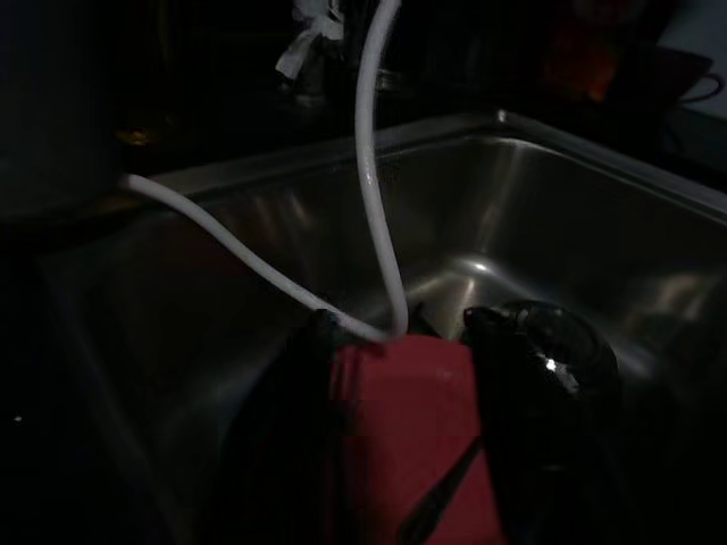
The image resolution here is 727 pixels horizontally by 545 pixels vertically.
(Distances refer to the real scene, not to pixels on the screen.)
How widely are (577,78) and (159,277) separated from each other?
0.521m

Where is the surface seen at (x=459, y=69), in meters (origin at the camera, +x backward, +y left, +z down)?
(-0.530, -0.110, -0.229)

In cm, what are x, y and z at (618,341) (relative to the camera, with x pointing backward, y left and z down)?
(-52.2, -29.0, 8.2)

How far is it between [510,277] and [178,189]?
0.414 m

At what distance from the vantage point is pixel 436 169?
494 mm

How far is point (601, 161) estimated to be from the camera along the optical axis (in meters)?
0.503

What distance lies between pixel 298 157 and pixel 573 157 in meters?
0.317

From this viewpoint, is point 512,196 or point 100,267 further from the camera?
point 512,196

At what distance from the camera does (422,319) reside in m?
0.545

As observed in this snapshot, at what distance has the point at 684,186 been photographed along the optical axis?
1.511 feet

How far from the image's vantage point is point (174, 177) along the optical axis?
0.327 meters

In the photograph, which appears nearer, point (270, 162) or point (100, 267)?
point (100, 267)

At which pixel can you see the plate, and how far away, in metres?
(403, 443), 0.357 metres

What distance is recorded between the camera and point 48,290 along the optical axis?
238 millimetres

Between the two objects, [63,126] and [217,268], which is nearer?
[63,126]

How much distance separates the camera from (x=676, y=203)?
0.457m

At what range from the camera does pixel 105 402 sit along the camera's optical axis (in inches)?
7.51

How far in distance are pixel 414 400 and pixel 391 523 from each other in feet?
0.346
